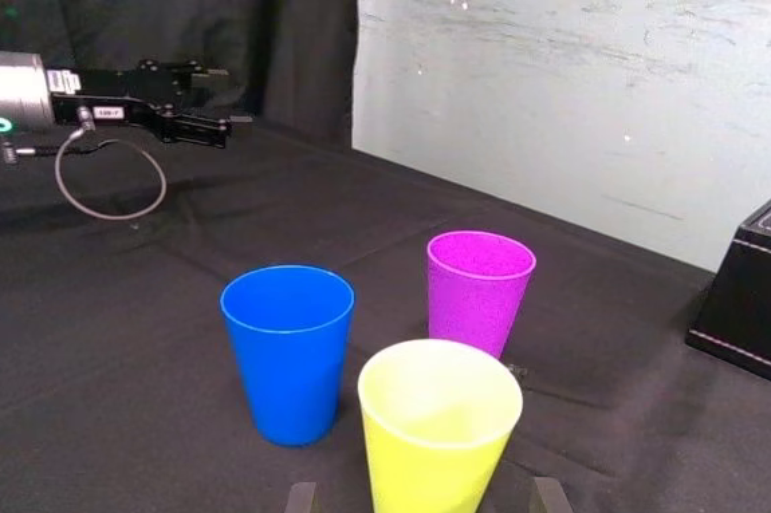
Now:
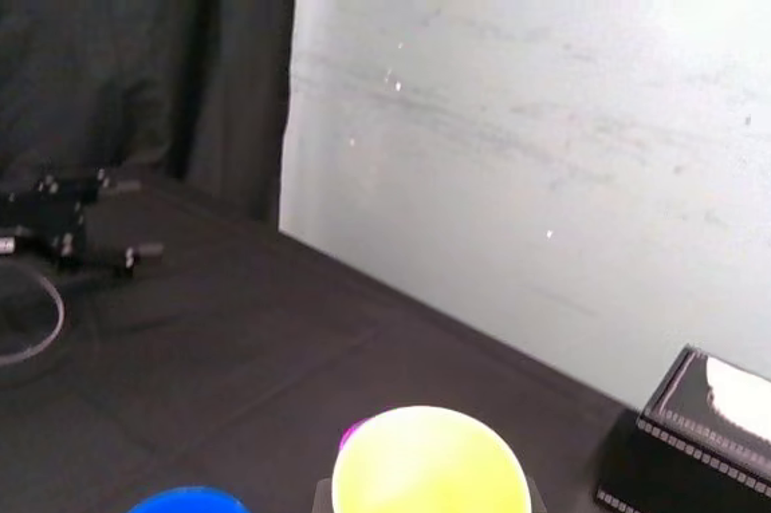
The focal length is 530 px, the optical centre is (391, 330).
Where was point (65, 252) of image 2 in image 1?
[167, 115]
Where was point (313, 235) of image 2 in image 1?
hidden
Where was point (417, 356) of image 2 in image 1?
hidden
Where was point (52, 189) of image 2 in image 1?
[153, 69]
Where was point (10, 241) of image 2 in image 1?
[119, 110]
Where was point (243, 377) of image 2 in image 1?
[327, 247]
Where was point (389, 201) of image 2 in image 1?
[458, 128]
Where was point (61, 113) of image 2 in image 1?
[149, 54]
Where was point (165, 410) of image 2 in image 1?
hidden
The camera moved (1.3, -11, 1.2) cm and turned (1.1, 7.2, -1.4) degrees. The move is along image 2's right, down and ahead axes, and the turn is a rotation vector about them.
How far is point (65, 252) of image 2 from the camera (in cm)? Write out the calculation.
Same point in image 1: (167, 115)
Lens distortion: small
Without the rotation = (167, 115) rotated by (-1.1, -7.2, 1.4) degrees = (92, 107)
Disparity in y = 107 - 252 = -145 px
Pixels from centre = 107 - 330 = -223 px
Depth = (focal length · move down - pixels from centre · move ahead) / disparity = (530 · (-11) - (-223) · 1.2) / (-145) = (-5830 - (-267.6)) / (-145) = -5562.4 / (-145) = 38.4 cm
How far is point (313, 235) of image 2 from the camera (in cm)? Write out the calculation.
Same point in image 1: hidden, so can't triangulate
Depth ≈ 108.3 cm
